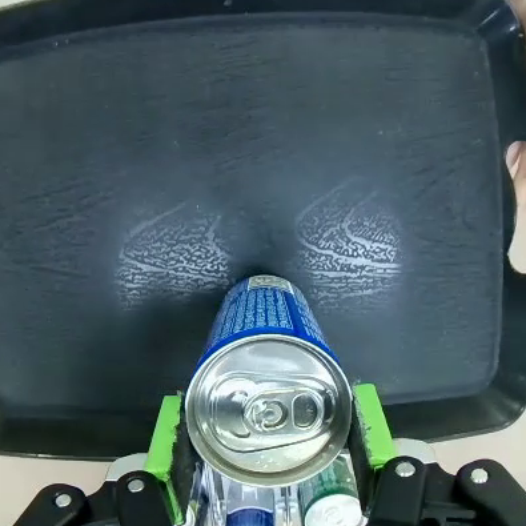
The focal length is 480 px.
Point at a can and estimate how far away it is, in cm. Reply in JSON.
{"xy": [269, 392], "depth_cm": 13.2}
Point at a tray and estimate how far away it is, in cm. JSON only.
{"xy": [148, 143], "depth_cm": 27.6}
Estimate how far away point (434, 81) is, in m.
0.262
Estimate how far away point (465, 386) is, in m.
0.297
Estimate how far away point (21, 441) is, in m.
0.297
